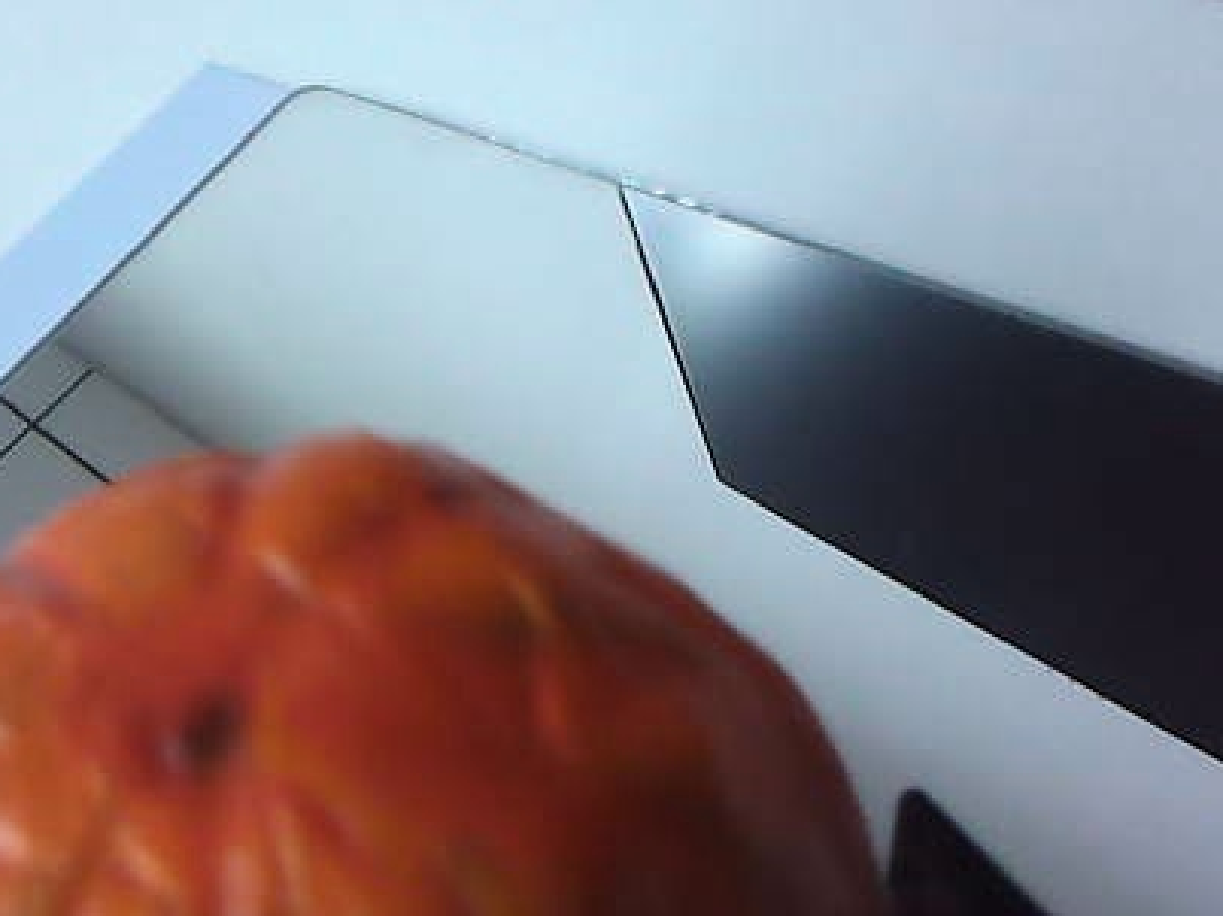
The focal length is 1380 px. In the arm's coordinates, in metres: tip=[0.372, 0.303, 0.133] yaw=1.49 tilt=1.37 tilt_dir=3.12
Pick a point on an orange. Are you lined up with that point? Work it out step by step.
Orange: pixel (289, 774)
Where the gripper would land, going straight down: (358, 820)
Error right in the image ≈ 0.008 m (measured parallel to the ground, though from here the point appears left of the landing spot)
Error up in the image ≈ -0.012 m (measured parallel to the ground, though from here the point appears above the landing spot)
Image right, in the arm's axes = (cos(yaw), sin(yaw)) = (cos(1.49), sin(1.49)) = (0.081, 0.997)
Image up, in the arm's axes = (-sin(yaw), cos(yaw)) = (-0.997, 0.081)
Move = error right · image right + error up · image up = 0.008 · (0.081, 0.997) + (-0.012) · (-0.997, 0.081) = (0.013, 0.007) m
Target = tip + move = (0.372, 0.303) + (0.013, 0.007) = (0.385, 0.310) m
Length of the move = √(0.013² + 0.007²) = 0.015 m
Lined up (within 0.02 m)? 0.015 < 0.02, so yes
